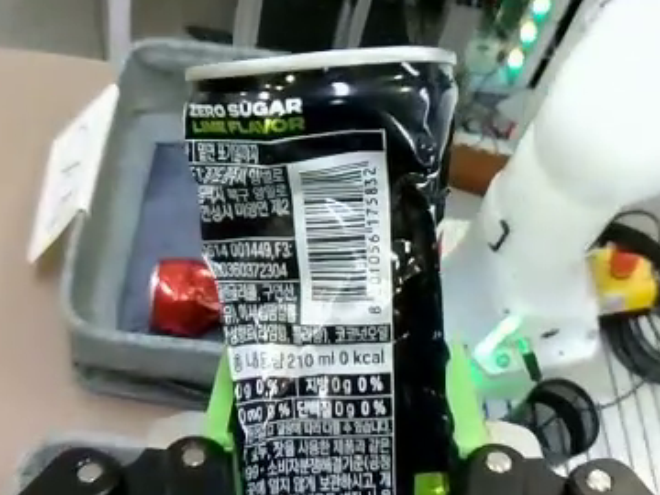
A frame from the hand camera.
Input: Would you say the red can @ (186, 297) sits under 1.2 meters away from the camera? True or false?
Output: true
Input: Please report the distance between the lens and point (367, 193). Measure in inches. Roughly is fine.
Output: Roughly 4 inches.
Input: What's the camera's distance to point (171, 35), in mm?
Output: Roughly 2035 millimeters from the viewpoint.
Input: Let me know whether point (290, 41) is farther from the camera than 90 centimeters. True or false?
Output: true
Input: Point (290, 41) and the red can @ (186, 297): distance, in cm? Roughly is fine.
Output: The distance is about 144 centimeters.
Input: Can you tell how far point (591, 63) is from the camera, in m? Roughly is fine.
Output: Somewhere near 0.46 meters.
